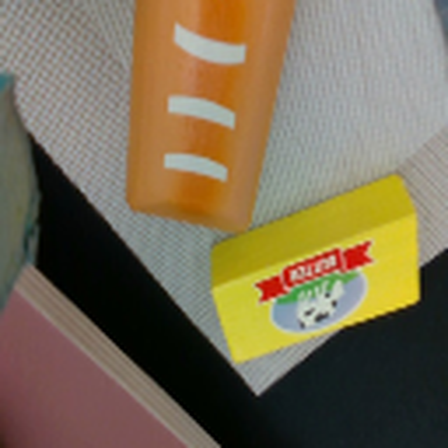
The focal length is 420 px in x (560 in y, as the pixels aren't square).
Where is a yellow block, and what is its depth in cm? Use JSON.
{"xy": [320, 267], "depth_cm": 17.6}
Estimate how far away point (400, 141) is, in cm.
16.6
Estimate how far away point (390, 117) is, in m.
0.162
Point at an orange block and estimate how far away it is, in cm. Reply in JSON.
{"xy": [201, 96], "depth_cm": 13.5}
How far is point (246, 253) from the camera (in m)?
0.181
